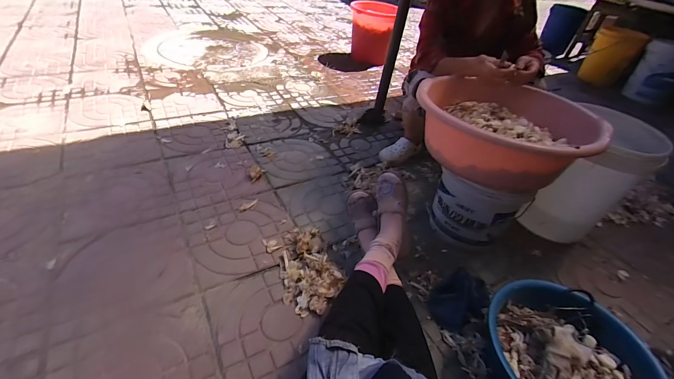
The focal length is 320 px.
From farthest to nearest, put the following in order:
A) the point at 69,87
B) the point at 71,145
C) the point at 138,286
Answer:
the point at 69,87 → the point at 71,145 → the point at 138,286

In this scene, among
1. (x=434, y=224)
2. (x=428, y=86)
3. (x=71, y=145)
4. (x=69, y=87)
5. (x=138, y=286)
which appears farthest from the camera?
(x=69, y=87)

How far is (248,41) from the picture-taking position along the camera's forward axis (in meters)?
2.19

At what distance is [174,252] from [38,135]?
32.64 inches

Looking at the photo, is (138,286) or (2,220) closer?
(138,286)

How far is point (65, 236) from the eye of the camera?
0.87m

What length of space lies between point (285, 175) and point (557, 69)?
2251 mm

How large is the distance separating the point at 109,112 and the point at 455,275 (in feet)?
4.78

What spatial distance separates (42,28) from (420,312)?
8.843ft

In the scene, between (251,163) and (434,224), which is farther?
(251,163)

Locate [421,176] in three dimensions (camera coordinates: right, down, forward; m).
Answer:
(0.320, -0.050, 1.223)

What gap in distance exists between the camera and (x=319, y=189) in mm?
1134

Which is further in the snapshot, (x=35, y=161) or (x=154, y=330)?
(x=35, y=161)

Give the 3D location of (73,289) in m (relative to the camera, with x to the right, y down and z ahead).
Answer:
(-0.620, 0.236, 0.761)

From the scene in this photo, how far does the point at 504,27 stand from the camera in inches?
40.91

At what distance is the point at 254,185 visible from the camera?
3.626ft

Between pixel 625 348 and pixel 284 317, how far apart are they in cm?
68.9

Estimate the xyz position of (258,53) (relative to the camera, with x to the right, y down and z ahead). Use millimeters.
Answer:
(-492, -852, 2033)

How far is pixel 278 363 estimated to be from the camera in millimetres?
689

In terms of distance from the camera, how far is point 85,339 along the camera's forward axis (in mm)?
684

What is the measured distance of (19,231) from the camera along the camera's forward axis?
884 millimetres

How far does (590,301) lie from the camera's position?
2.166 ft

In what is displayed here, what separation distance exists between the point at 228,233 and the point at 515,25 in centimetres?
109.9
